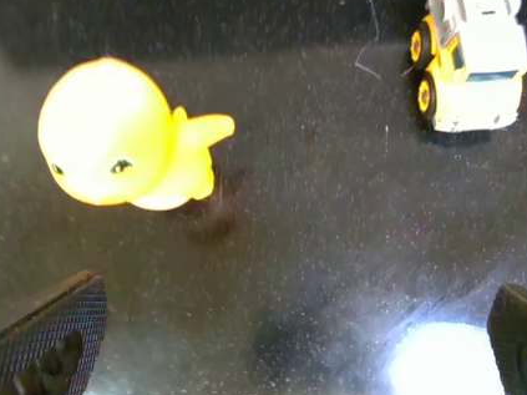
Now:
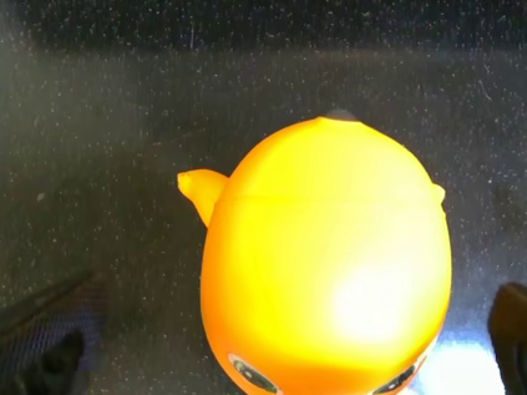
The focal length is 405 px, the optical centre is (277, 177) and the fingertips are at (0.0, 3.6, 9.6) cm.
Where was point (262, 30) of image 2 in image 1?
[152, 42]
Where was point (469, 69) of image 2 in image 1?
[291, 56]
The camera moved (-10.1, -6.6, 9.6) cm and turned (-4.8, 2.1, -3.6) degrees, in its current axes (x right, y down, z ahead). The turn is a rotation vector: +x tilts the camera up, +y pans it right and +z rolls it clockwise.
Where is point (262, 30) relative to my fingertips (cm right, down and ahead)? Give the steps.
Match in image 1: (152, 42)
Lens distortion: small
Corrected for the turn = (152, 42) rotated by (4.8, -2.1, 3.6) degrees = (141, -7)
Disparity in x = 141 - 262 = -121 px
Pixels from centre = 141 - 277 = -136 px
Depth = (focal length × move right - pixels from centre × move ahead) / disparity = (405 × (-10.1) - (-136) × 9.6) / (-121) = (-4090.5 - (-1305.6)) / (-121) = -2784.9 / (-121) = 23.0 cm
Right of the camera = (x - centre x) × depth / focal length = (262 - 277) × 23.0 / 405 = -0.9 cm
Down from the camera = (y - centre y) × depth / focal length = (30 - 177) × 23.0 / 405 = -8.3 cm
Offset = (right, down, depth) - fingertips = (-0.9, -8.3, 23.0) - (0.0, 3.6, 9.6) = (-0.9, -11.9, 13.4) cm
Would the fingertips close on that exact spot? no
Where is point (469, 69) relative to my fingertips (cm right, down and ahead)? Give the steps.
Match in image 1: (291, 56)
Lens distortion: small
Corrected for the turn = (291, 56) rotated by (4.8, -2.1, 3.6) degrees = (285, 19)
Disparity in x = 285 - 469 = -184 px
Pixels from centre = 285 - 277 = 8 px
Depth = (focal length × move right - pixels from centre × move ahead) / disparity = (405 × (-10.1) - 8 × 9.6) / (-184) = (-4090.5 - 76.8) / (-184) = -4167.3 / (-184) = 22.6 cm
Right of the camera = (x - centre x) × depth / focal length = (469 - 277) × 22.6 / 405 = 10.7 cm
Down from the camera = (y - centre y) × depth / focal length = (69 - 177) × 22.6 / 405 = -6.0 cm
Offset = (right, down, depth) - fingertips = (10.7, -6.0, 22.6) - (0.0, 3.6, 9.6) = (10.7, -9.6, 13.0) cm
Would the fingertips close on that exact spot? no
